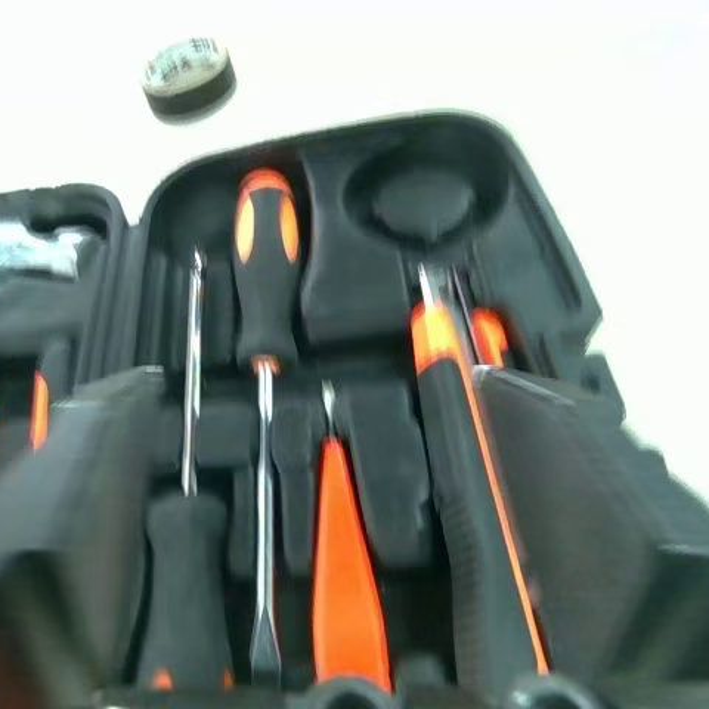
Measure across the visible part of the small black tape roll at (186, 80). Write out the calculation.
True size ≈ 4.6 cm
Edge pixels: (146, 96), (230, 64)
Apparent size = sqrt((230 - 146)^2 + (96 - 64)^2) = 90 px
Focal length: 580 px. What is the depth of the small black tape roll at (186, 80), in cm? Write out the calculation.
Distance = focal length * true size / apparent size = 580 * 4.6 / 90 = 29.6 cm
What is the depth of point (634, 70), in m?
0.24
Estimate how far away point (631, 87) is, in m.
0.24
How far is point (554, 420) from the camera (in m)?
0.08
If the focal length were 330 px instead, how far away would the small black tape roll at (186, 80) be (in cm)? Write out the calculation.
Distance = focal length * true size / apparent size = 330 * 4.6 / 90 = 16.9 cm
